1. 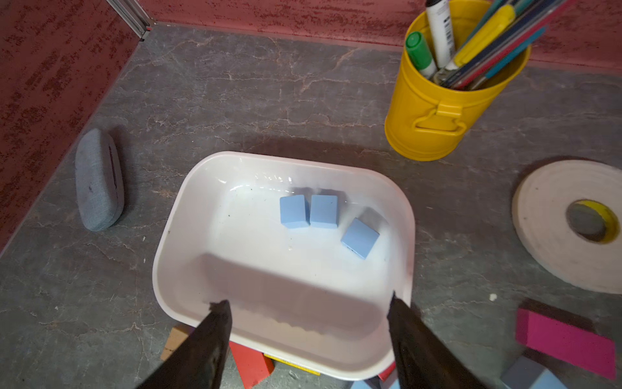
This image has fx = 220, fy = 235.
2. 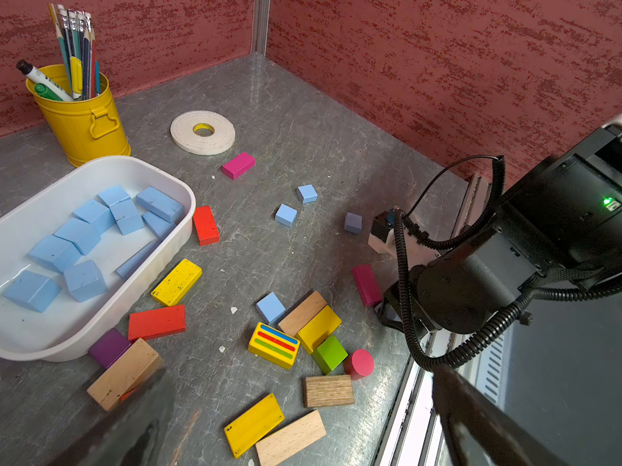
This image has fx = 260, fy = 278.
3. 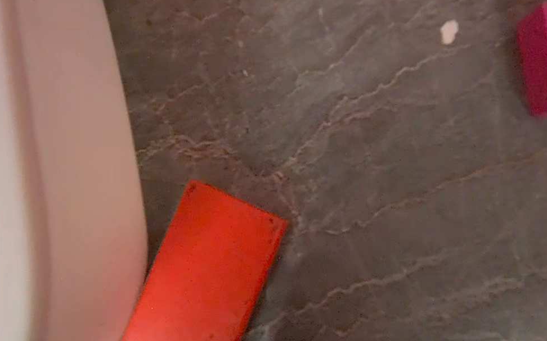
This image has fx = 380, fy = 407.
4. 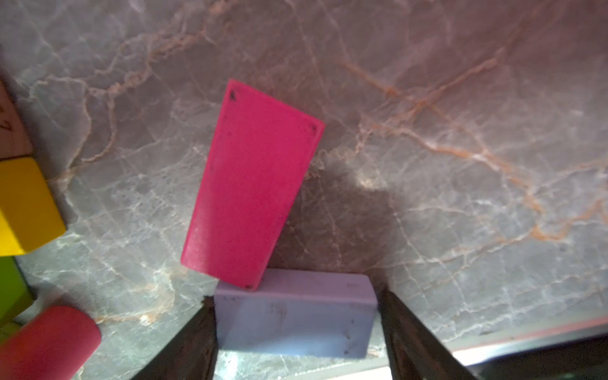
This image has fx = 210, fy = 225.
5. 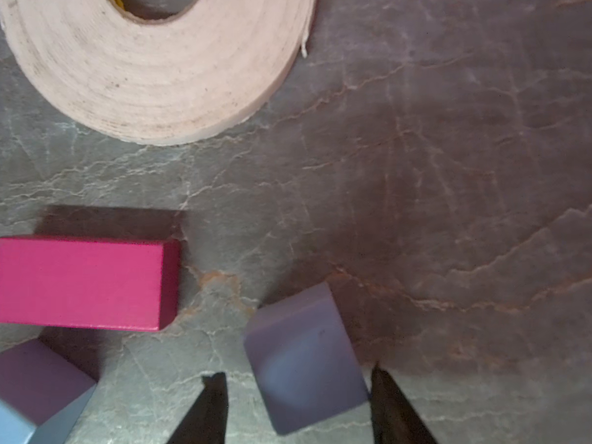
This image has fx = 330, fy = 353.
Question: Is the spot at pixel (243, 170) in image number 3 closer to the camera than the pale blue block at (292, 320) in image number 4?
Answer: Nope

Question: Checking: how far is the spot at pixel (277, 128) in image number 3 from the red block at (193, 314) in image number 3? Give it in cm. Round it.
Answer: 6 centimetres

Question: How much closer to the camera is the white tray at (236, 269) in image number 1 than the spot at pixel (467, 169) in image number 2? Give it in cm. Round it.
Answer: 44 centimetres

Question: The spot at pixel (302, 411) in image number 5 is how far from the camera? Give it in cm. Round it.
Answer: 10 centimetres

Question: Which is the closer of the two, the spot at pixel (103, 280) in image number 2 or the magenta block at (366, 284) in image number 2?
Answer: The spot at pixel (103, 280) in image number 2

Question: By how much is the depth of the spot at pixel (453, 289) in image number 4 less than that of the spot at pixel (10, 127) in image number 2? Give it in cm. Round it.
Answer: 33 centimetres

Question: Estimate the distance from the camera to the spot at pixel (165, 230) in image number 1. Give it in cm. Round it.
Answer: 23 centimetres

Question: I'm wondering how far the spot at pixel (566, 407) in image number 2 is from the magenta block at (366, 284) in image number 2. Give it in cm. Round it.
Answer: 34 centimetres

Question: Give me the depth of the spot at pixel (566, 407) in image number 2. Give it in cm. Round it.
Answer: 40 centimetres

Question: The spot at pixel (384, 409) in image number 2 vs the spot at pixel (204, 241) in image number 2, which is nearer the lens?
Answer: The spot at pixel (384, 409) in image number 2

